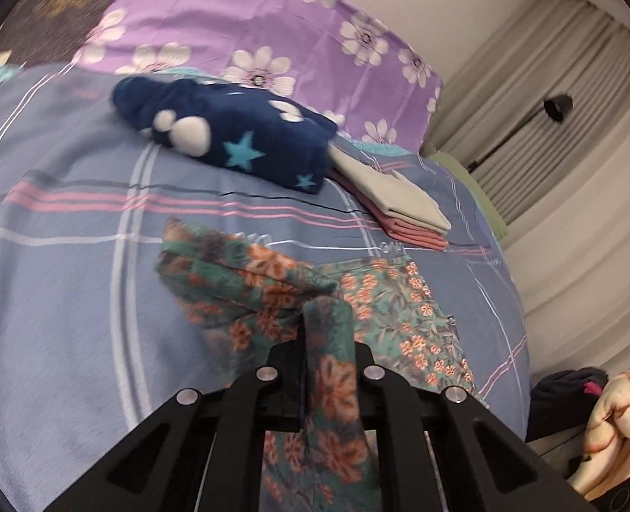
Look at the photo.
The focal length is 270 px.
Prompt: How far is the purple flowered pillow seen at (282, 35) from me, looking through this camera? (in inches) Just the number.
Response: 25.0

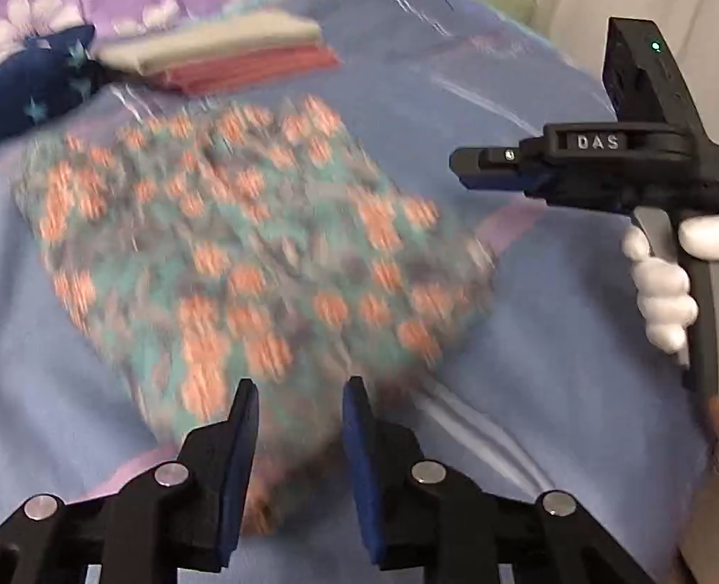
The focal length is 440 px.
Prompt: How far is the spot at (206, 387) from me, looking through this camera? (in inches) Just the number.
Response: 7.3

